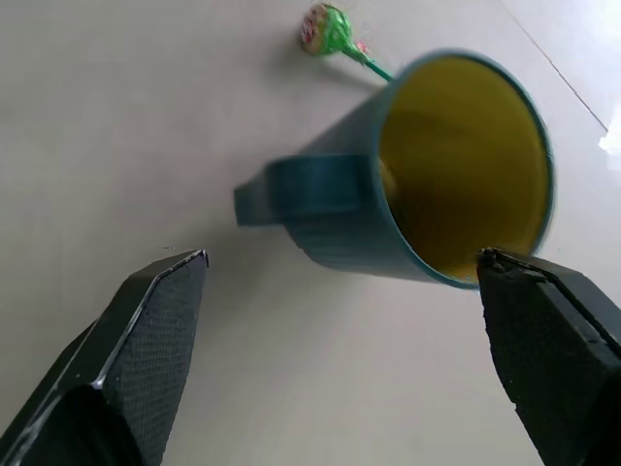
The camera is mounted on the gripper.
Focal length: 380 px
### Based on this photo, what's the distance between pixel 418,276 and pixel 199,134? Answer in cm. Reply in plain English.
About 12.7 centimeters, straight-line.

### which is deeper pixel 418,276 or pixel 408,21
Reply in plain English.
Pixel 408,21 lies farther out.

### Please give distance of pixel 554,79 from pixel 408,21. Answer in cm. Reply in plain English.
Just about 12.4 centimeters.

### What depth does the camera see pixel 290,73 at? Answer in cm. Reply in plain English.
Around 20.8 centimeters.

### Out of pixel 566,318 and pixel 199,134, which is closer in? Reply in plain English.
That would be pixel 566,318.

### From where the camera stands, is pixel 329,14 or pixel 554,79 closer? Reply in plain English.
Closer: pixel 329,14

